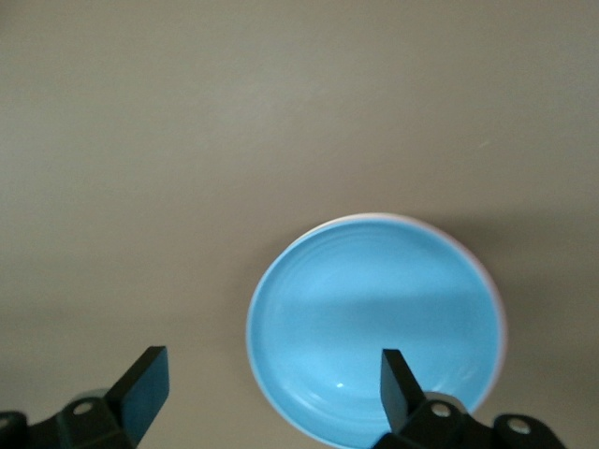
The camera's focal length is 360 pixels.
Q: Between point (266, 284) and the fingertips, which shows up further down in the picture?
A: the fingertips
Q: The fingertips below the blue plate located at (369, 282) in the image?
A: yes
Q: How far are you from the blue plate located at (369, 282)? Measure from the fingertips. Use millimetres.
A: 162 mm
